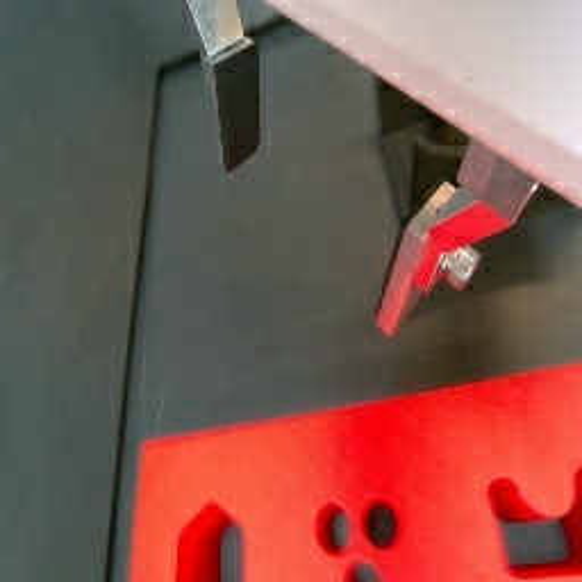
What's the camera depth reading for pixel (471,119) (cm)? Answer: 6.4 centimeters
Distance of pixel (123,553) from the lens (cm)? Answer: 21.9 centimeters
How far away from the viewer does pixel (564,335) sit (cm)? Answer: 20.1 centimeters
